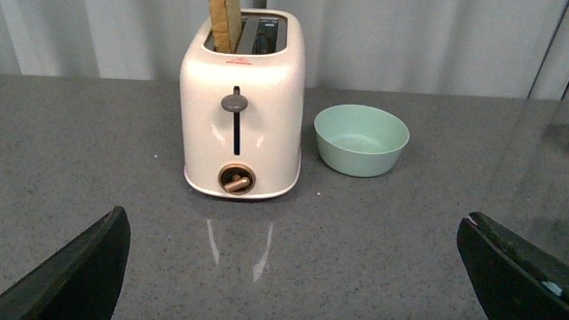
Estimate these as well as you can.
Input: Is the toaster small enough across to fit a 3 in opening? Reply YES or NO.
Output: NO
